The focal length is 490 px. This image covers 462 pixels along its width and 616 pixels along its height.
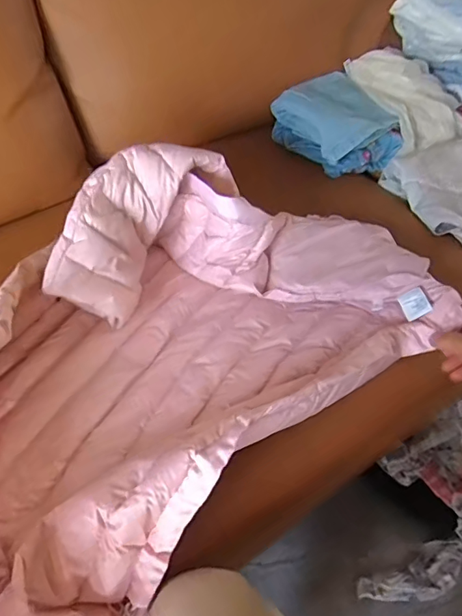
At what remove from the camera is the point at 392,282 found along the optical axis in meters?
0.580

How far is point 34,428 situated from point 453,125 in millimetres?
780

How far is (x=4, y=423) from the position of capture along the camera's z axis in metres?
0.491

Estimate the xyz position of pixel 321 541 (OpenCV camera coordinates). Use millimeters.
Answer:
(145, 376, 790)

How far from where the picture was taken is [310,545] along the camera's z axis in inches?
31.04

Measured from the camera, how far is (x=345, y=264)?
64.4 centimetres

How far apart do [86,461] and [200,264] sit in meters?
0.276

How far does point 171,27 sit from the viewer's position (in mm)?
832

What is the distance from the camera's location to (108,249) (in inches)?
21.96

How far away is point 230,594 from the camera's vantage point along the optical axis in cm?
39.5

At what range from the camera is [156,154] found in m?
0.583

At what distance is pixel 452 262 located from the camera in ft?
2.199

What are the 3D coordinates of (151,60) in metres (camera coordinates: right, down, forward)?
(-0.136, -0.425, 0.843)

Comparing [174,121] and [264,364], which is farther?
[174,121]

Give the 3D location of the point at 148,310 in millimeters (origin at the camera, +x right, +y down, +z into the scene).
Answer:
(-101, 3, 600)

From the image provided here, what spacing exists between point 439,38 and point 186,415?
831mm

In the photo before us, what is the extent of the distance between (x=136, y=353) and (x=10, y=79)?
44.5cm

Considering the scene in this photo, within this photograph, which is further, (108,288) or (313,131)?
(313,131)

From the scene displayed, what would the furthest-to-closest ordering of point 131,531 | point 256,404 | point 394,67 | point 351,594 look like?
point 394,67 > point 351,594 > point 256,404 > point 131,531

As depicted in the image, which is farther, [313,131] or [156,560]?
[313,131]

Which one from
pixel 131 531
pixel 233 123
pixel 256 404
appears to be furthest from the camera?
pixel 233 123

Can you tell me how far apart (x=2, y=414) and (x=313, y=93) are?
672mm

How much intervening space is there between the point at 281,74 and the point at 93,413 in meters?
0.737
